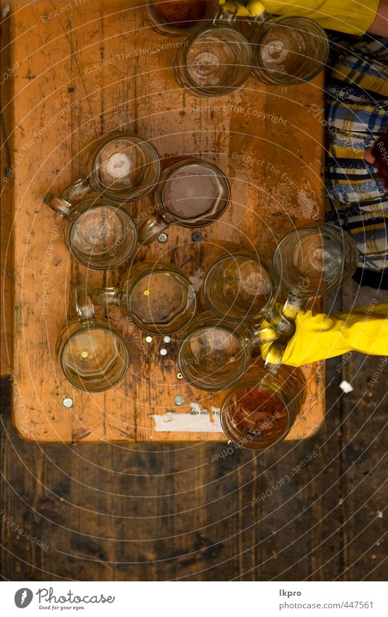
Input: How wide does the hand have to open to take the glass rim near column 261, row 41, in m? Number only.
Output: 0.103
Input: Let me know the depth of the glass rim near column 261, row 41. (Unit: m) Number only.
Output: 1.163
